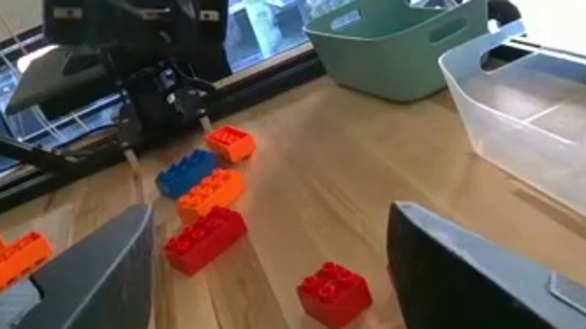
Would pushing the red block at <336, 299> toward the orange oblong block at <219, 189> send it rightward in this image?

no

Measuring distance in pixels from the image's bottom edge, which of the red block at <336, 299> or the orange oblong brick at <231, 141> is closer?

the red block

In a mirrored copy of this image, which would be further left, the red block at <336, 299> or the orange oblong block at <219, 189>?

the red block

